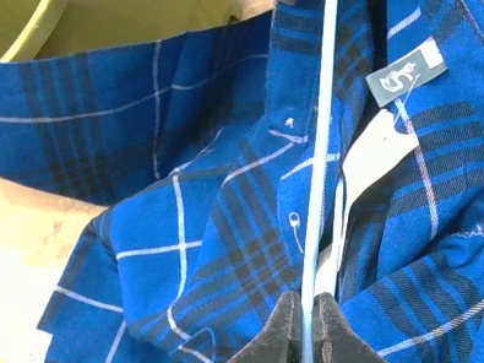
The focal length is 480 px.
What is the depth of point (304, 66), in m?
0.24
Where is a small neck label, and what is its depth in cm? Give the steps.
Pixel: (422, 64)
Edges: (373, 93), (439, 53)
Size in the image = √((439 − 373)² + (93 − 53)²) = 77 px
Actual size ≈ 3.3 cm
Distance = focal length × actual size / size in the image = 480 × 3.3 / 77 = 20.6 cm
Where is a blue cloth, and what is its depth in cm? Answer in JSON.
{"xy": [185, 131], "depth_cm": 38.6}
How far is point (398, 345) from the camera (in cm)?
18.9
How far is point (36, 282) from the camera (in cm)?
49.2
